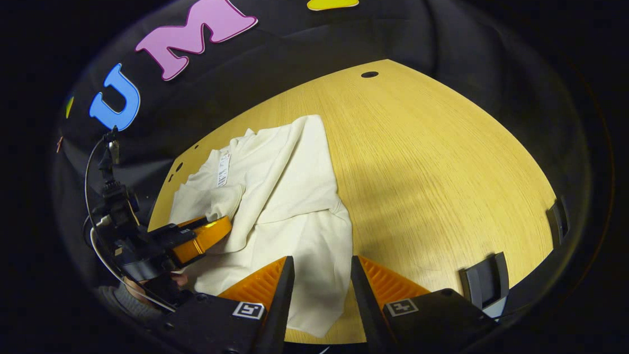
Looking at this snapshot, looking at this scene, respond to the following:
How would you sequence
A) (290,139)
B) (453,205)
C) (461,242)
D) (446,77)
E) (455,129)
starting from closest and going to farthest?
(461,242) → (453,205) → (455,129) → (290,139) → (446,77)

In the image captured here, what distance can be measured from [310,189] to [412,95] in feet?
1.081

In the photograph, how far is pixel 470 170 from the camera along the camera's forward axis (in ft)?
0.597

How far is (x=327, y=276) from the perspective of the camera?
0.175 m

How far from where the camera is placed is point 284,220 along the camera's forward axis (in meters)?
0.260

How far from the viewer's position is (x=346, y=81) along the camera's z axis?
1.577 feet

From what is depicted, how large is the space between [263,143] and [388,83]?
0.376 meters

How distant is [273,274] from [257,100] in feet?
2.241

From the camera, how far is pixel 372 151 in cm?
27.7

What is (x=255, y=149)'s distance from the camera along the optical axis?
417 millimetres

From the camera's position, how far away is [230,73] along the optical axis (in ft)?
1.510

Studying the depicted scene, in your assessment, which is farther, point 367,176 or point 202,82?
point 202,82

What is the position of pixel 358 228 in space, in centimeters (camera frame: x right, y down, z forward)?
(5.5, 7.3, 21.0)

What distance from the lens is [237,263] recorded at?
244 millimetres

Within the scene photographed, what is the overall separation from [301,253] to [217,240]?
123 millimetres

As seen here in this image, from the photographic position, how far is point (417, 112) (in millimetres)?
289

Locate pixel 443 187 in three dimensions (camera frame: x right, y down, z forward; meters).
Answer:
(0.167, 0.014, 0.190)

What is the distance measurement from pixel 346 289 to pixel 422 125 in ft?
1.018

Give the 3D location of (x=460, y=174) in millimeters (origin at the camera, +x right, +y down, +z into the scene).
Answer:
(199, -5, 187)

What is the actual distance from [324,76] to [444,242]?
0.661 m

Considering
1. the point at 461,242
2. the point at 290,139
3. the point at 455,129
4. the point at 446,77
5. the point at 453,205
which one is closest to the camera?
the point at 461,242

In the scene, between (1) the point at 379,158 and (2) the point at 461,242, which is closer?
(2) the point at 461,242
